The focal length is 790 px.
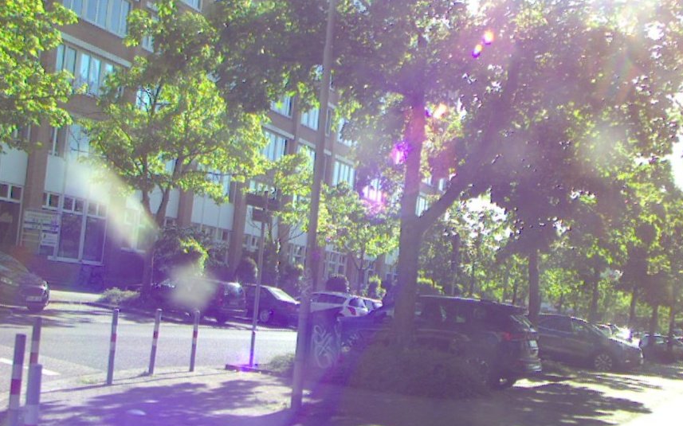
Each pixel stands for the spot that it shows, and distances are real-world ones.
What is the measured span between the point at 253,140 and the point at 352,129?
50.6 feet

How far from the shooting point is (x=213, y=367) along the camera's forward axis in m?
13.3

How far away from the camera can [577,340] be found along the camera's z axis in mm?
25076

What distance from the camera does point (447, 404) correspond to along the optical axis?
1049 cm

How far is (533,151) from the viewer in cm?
1603

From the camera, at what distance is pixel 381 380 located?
11482 mm

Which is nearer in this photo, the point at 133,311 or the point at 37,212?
the point at 133,311

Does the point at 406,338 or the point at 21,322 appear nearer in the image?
the point at 406,338

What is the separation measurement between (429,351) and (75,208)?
29955mm

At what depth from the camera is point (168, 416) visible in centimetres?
748

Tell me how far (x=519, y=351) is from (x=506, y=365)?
33 centimetres

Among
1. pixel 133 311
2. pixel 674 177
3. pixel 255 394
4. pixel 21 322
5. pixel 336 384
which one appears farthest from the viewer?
pixel 133 311

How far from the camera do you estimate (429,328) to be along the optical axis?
14199mm

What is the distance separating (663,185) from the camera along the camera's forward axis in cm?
1366

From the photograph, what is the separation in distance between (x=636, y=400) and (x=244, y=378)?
298 inches

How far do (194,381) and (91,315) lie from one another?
42.4 feet

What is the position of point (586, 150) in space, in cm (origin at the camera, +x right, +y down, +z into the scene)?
(365, -87, 1229)

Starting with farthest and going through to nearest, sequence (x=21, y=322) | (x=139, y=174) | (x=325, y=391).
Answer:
(x=139, y=174), (x=21, y=322), (x=325, y=391)

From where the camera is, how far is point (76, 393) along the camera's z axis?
8.64 m

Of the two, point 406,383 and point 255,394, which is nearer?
point 255,394

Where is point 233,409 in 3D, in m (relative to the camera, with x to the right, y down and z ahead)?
(-1.21, 2.10, 8.53)

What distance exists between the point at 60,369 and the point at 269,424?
13.4 ft

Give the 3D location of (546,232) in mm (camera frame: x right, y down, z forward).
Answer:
(4929, 482, 19525)
